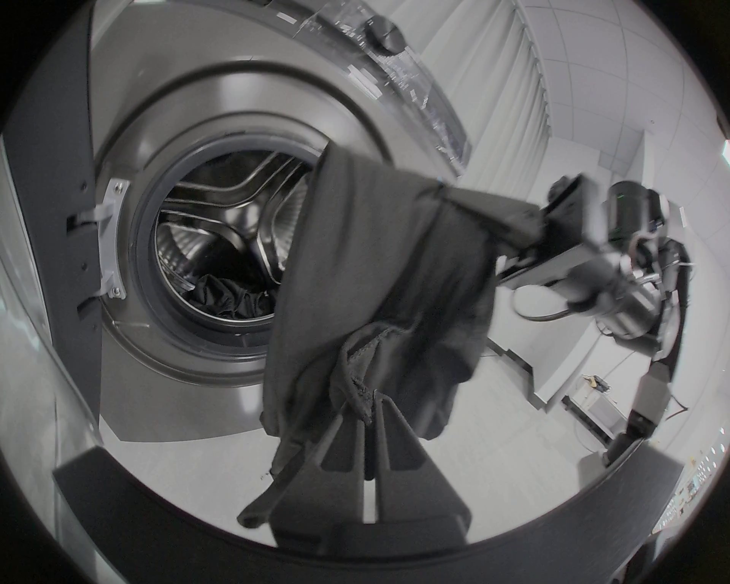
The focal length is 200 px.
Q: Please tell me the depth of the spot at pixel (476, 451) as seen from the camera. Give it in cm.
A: That's 63.7 centimetres.
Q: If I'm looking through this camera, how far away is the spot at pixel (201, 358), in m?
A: The depth is 0.239 metres.
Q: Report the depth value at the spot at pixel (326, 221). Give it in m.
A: 0.093 metres or so.
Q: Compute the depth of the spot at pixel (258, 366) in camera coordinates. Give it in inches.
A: I'd say 12.5 inches.
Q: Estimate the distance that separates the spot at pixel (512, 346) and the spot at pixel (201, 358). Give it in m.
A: approx 2.711 metres
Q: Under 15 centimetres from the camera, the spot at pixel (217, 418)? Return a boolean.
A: false
